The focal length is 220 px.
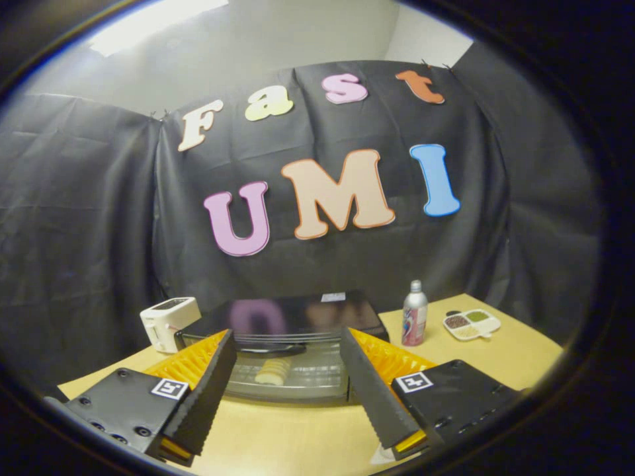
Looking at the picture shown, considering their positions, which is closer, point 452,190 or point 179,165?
point 452,190

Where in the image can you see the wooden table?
[290, 436]

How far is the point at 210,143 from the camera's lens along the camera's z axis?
820mm

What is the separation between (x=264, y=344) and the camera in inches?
10.12

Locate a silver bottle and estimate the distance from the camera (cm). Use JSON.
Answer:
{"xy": [414, 314], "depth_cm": 44.1}

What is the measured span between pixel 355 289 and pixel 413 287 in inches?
11.37

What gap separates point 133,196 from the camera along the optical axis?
733 millimetres

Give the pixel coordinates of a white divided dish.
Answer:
[472, 324]

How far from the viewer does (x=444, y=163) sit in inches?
25.38

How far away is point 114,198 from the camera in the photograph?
63.1cm

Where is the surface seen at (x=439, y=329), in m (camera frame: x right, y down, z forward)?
(0.351, 0.281, 0.481)

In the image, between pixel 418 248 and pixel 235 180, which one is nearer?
pixel 418 248

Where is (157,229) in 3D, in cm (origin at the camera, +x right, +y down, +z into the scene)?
(-75.6, -5.9, 83.1)

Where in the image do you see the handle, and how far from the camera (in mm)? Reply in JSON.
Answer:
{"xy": [270, 348], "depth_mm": 247}

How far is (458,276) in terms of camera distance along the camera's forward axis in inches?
26.09

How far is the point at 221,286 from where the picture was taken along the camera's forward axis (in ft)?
2.676

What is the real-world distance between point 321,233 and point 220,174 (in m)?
0.508

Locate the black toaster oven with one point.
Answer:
(290,314)

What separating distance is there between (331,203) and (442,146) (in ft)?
1.676

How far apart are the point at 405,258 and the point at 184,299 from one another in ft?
2.682

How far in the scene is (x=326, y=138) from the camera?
2.332 feet

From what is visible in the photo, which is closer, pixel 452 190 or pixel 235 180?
pixel 452 190
